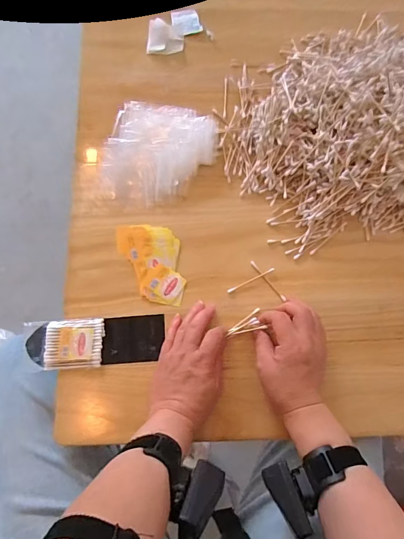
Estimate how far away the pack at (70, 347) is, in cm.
49.1
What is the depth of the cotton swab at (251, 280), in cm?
52.5
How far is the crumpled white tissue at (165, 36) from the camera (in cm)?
61.4
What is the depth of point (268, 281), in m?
0.523
